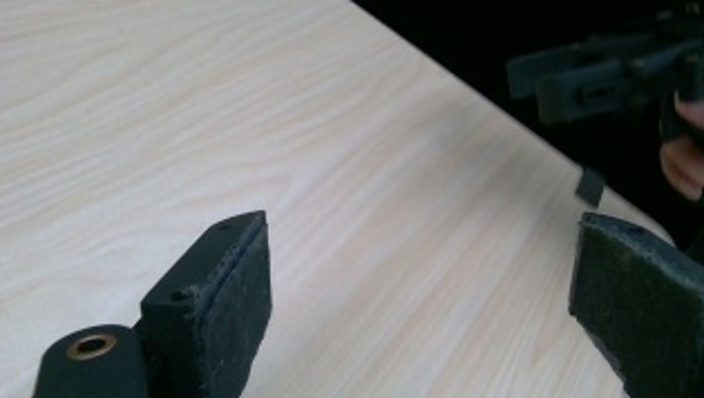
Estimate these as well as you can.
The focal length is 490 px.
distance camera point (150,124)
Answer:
277 millimetres.
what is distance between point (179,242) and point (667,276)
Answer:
207 millimetres.
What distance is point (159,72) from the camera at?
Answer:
307 millimetres.
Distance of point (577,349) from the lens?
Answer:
267 millimetres.
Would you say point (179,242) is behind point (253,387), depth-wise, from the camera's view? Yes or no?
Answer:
Yes.
